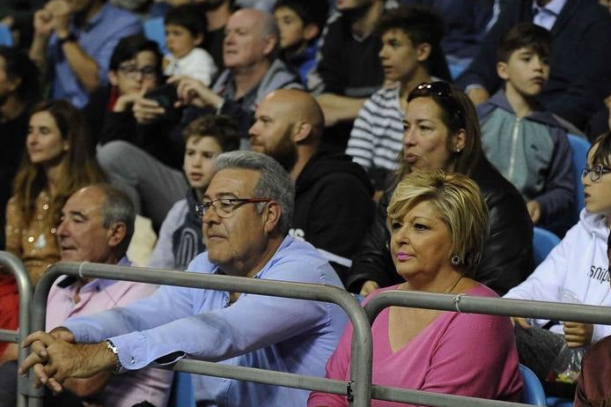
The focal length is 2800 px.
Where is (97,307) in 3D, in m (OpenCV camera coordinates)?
(-0.65, 0.32, 8.76)

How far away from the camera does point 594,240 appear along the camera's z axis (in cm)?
839

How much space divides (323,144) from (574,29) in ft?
5.62

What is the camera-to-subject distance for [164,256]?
34.1 feet

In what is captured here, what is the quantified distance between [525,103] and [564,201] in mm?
660

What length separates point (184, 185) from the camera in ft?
38.4

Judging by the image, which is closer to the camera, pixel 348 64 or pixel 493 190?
pixel 493 190

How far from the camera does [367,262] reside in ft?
29.6

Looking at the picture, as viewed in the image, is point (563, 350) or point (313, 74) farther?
point (313, 74)

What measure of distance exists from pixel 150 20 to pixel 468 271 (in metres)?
8.99

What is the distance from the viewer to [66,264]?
7.14 m

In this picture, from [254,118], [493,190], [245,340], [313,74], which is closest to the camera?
[245,340]

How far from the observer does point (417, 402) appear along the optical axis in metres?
6.03

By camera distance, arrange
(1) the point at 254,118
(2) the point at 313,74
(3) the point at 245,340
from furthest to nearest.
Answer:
(2) the point at 313,74 → (1) the point at 254,118 → (3) the point at 245,340

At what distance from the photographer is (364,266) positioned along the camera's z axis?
29.5ft

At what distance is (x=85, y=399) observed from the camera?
8110 mm

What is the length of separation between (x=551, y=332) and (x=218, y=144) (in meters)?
2.52

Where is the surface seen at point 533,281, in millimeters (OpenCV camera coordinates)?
(682, 234, 8391)

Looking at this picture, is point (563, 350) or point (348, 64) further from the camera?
point (348, 64)

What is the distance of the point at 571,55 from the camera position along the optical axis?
11.7 metres

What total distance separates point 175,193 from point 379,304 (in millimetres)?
5659

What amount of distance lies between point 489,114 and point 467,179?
11.3 feet

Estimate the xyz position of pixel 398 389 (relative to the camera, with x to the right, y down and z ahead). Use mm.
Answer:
(202, 404, 6089)
